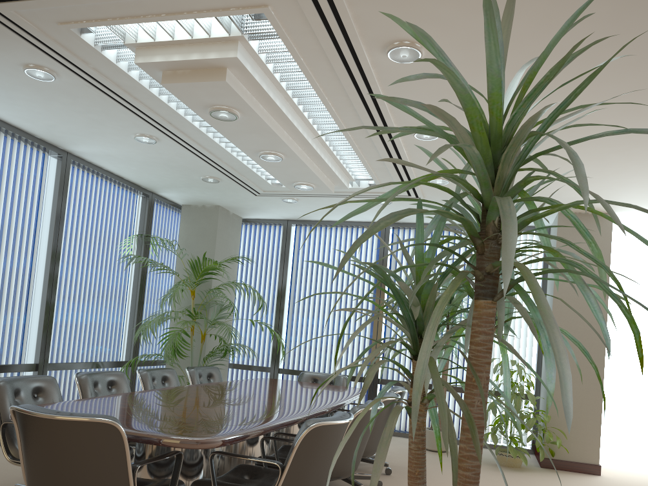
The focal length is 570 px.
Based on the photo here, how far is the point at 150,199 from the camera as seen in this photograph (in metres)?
7.68

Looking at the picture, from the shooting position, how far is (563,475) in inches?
240

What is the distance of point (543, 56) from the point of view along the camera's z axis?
1177mm

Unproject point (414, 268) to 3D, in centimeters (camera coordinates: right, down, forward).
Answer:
(22, 6, 138)

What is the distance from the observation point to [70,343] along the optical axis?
6355 millimetres

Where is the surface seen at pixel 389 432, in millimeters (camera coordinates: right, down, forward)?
(126, 364, 1062)

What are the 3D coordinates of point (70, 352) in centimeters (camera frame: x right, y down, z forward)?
(-288, 124, 637)

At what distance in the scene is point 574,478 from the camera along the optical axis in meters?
5.98

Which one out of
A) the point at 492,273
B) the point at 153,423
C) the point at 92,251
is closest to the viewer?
the point at 492,273

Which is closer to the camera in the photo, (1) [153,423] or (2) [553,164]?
(1) [153,423]

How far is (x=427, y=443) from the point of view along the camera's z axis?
6.91 meters

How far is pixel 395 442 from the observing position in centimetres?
729

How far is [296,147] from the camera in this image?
5.02 m

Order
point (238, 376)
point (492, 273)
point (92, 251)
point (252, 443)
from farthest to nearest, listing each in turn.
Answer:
point (238, 376), point (92, 251), point (252, 443), point (492, 273)

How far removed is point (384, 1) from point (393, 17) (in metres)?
1.95

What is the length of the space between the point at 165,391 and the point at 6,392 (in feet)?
4.18

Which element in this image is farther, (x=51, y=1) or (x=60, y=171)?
(x=60, y=171)

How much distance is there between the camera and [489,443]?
7435 mm

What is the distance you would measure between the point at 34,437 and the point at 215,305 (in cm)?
553

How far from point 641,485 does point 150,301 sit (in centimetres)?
648

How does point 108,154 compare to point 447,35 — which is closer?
point 447,35

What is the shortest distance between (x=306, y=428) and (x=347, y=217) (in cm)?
185

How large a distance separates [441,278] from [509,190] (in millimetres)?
238
